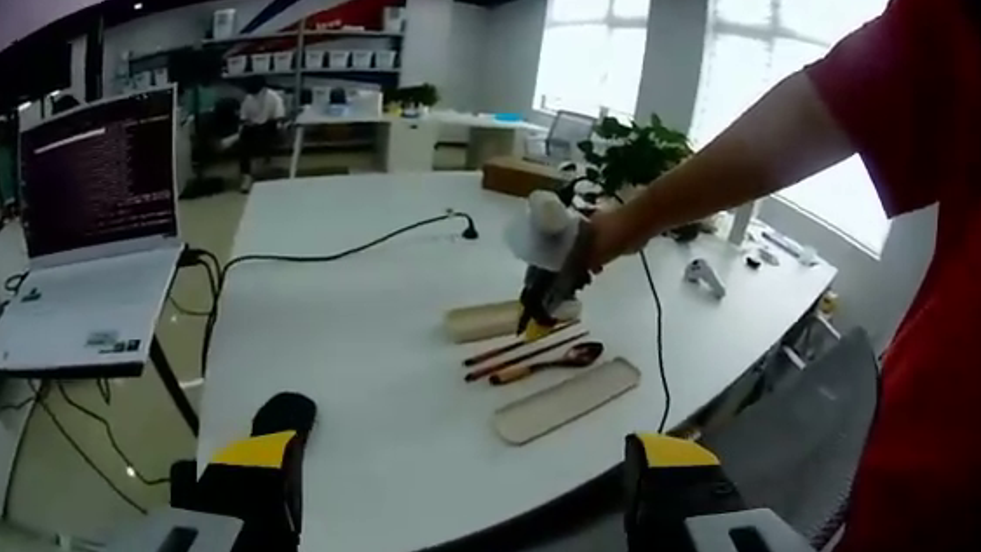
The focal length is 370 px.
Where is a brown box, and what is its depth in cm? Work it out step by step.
Position in the image: (509, 175)
Endpoints: (482, 169), (559, 186)
Apparent span = sqrt((559 - 482)^2 + (186 - 169)^2) = 79 px
Actual span ≈ 26.4 cm
Depth = focal length * actual span / apparent span = 370 * 26.4 / 79 = 123.6 cm
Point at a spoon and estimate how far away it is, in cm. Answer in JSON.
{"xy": [582, 354], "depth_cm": 52.2}
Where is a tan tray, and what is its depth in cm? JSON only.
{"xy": [528, 418], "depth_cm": 41.0}
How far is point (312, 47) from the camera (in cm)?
359.8
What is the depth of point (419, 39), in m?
4.232
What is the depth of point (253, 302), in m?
0.525
